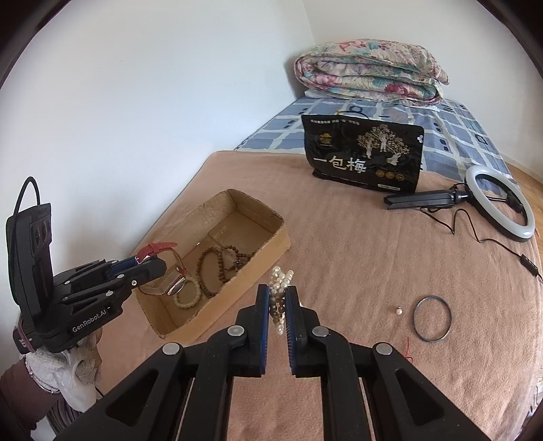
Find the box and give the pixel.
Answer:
[272,237]

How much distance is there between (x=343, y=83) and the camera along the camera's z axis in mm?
747

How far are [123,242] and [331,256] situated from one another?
499 millimetres

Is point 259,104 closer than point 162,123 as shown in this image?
No

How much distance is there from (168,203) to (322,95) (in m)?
0.879

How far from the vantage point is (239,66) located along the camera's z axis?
0.578 meters

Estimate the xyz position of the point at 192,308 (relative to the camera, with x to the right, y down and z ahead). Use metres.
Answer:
(-0.133, 0.122, 0.315)

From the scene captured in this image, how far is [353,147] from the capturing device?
0.350 metres

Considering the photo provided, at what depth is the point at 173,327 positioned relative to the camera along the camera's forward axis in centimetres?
29.4

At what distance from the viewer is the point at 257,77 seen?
67.7cm

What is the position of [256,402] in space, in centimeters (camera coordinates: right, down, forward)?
(-2.2, 22.1, 21.0)

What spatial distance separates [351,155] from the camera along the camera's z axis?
1.181 ft

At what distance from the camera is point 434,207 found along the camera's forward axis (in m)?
0.320

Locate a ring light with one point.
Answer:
[499,204]

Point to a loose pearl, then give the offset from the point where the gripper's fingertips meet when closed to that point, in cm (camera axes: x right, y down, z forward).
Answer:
(399,310), offset (17.4, 6.8, 10.9)

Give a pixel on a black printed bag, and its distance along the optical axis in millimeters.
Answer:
[365, 156], 346 millimeters

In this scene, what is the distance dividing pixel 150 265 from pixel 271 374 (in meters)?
0.202

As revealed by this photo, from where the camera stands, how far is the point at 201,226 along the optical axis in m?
0.401

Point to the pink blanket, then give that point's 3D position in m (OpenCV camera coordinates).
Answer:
[356, 244], at (0.138, 0.015, 0.326)

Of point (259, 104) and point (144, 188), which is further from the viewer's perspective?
point (259, 104)

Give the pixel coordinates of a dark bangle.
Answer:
[432, 318]

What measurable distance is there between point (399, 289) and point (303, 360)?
0.856ft

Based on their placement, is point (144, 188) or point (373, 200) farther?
point (144, 188)
